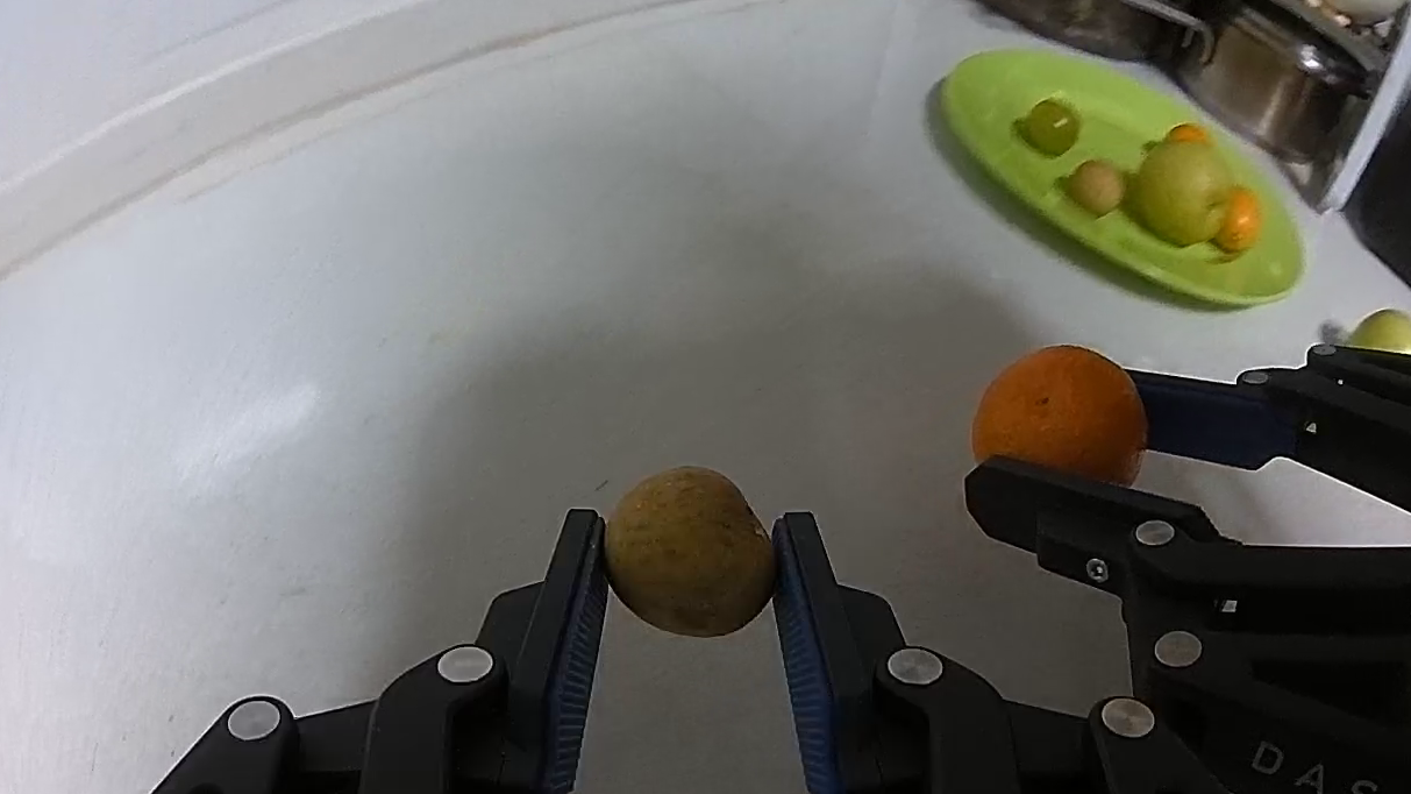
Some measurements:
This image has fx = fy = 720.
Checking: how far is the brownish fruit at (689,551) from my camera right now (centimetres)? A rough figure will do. 10 centimetres.
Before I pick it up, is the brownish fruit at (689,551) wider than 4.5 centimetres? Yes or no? No.
